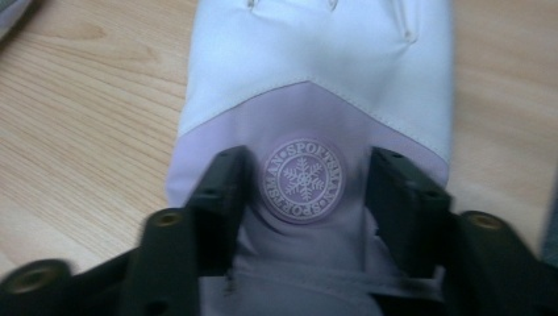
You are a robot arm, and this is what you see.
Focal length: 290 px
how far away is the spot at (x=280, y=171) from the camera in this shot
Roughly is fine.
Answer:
9 cm, roughly.
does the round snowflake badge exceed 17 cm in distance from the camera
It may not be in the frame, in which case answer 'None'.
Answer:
Nope
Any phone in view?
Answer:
Nope
